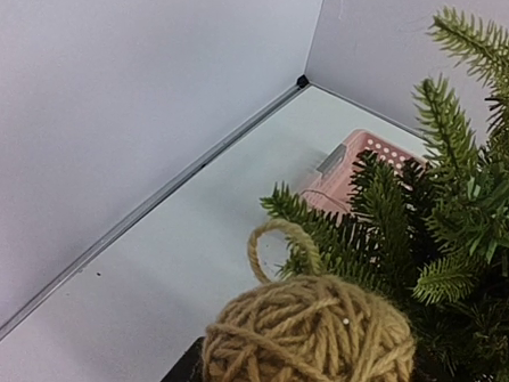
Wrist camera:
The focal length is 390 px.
If this image were rotated 180 degrees, on which side of the tan twine ball at 310,356 would the tree at 499,242 be, right or left?
left
If the tree at 499,242 and the tan twine ball at 310,356 got mixed up and traded places, where would the tree at 499,242 sit relative to the tan twine ball at 310,356 afterward, right or left?
left
